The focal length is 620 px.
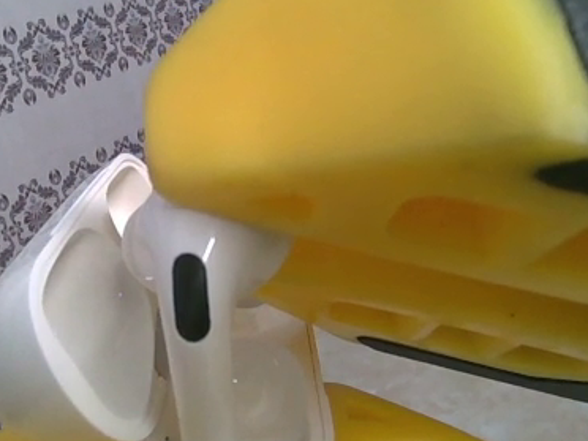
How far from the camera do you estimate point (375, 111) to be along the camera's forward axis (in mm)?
45

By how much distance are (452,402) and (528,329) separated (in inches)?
19.95

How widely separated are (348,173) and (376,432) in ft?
0.131

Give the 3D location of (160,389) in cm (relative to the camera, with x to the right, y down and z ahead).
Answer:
(-1.5, 1.9, 7.0)

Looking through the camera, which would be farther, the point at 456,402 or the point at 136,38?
the point at 136,38

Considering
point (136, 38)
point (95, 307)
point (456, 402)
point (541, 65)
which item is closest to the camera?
point (541, 65)

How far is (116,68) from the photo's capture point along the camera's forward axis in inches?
24.29

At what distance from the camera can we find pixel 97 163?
0.607 meters

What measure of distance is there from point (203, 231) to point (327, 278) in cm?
2.1

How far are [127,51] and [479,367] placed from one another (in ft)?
1.980

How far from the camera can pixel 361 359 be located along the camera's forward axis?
624 millimetres

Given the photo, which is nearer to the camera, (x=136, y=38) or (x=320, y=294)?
(x=320, y=294)

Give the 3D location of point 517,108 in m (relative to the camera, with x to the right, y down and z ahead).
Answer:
(0.014, -0.007, 0.039)

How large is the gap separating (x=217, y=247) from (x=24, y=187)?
0.539 meters

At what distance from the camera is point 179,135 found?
0.184 ft

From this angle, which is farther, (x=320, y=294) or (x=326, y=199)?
(x=320, y=294)

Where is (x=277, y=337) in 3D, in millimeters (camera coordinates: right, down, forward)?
(-2, 16, 86)

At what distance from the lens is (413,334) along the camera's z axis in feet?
0.288

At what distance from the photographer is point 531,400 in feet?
1.771

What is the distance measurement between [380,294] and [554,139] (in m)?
0.038

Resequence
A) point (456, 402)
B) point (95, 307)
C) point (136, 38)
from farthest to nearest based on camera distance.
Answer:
point (136, 38) > point (456, 402) > point (95, 307)

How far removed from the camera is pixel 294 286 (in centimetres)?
7.2

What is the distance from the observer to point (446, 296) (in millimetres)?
74
